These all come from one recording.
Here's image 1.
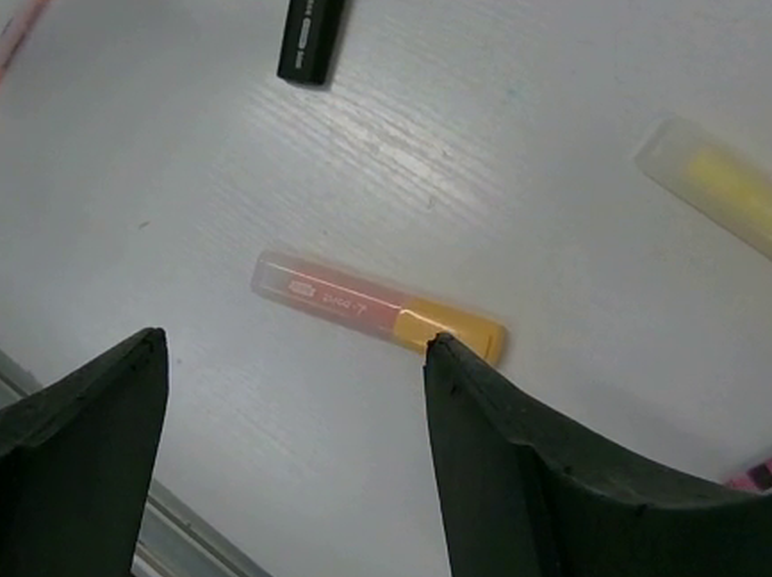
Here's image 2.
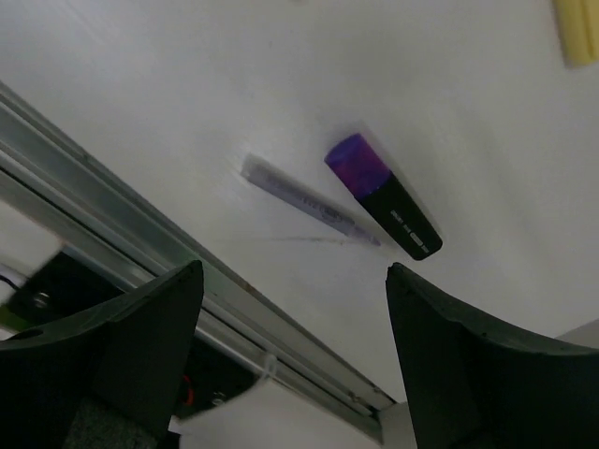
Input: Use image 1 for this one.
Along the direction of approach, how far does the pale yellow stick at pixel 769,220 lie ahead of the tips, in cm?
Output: 10 cm.
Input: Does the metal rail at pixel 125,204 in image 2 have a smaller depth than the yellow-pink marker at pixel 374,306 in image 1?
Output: Yes.
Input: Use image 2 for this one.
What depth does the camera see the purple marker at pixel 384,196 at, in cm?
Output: 22 cm.
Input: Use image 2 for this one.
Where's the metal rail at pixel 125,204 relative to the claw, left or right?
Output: Left.
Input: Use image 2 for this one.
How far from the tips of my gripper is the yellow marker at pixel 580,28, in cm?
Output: 18 cm.
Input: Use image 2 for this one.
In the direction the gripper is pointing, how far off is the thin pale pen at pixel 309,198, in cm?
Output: 8 cm.
